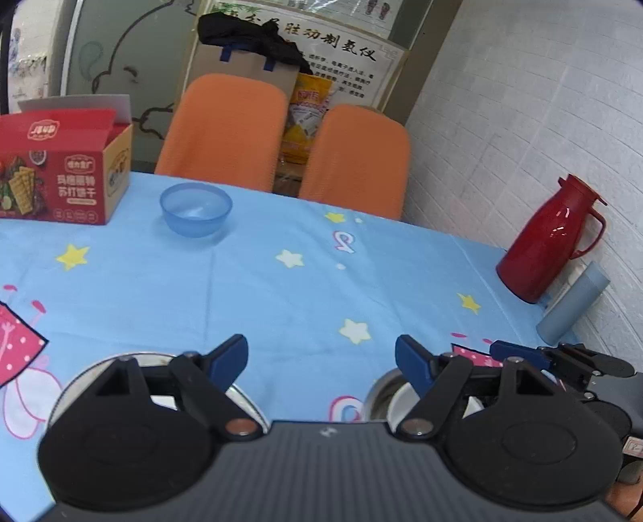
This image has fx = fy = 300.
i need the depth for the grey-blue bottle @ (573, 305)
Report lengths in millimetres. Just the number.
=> 428
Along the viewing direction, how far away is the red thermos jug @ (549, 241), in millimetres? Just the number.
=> 513
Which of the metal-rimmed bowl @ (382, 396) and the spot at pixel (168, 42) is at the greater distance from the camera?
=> spot at pixel (168, 42)
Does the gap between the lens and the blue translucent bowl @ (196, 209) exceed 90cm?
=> No
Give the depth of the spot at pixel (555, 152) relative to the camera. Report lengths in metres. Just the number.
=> 0.593
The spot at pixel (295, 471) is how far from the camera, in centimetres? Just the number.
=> 4.6
